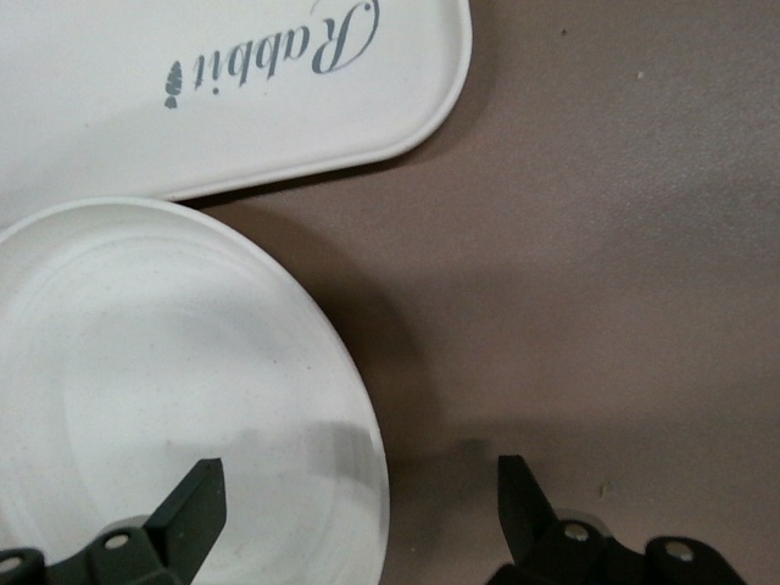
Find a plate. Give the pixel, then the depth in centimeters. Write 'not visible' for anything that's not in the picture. (x=159, y=365), 19 cm
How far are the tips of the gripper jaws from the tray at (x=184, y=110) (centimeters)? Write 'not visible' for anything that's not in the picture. 15 cm
